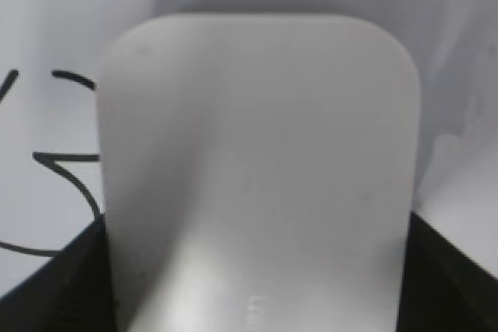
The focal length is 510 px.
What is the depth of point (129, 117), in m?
0.10
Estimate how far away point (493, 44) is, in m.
0.13
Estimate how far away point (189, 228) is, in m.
0.11
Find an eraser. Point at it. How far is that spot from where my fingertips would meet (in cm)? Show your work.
Where the fingertips would meet: at (255, 245), depth ≈ 12.1 cm
Eraser: at (255, 221), depth ≈ 10.7 cm
Ahead = object depth - fingertip depth = 10.7 - 12.1 = -1.4 cm
Right of the fingertips ≈ 0.0 cm
Down from the fingertips ≈ -0.8 cm
Distance = sqrt(ahead^2 + right^2 + down^2) = sqrt((-1.4)^2 + 0.0^2 + (-0.8)^2) = 1.6 cm
